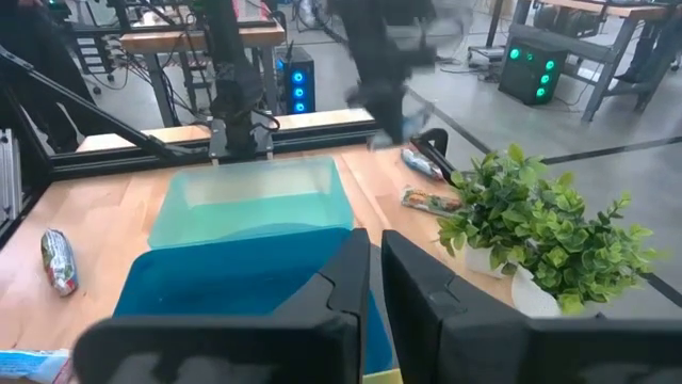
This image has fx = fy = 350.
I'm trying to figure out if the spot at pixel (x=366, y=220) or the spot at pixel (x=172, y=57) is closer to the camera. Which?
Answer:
spot at pixel (x=366, y=220)
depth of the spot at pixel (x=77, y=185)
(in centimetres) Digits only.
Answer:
62.9
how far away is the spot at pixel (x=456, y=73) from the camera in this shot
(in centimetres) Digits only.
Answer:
403.4
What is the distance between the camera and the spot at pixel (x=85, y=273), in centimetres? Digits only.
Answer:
45.7
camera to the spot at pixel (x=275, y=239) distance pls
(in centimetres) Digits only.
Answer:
42.1
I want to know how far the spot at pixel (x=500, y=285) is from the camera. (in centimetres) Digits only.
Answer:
44.1
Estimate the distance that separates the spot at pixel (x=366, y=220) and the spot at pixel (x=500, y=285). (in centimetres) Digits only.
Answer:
21.2
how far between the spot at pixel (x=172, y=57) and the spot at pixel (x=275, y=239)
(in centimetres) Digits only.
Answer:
169.9
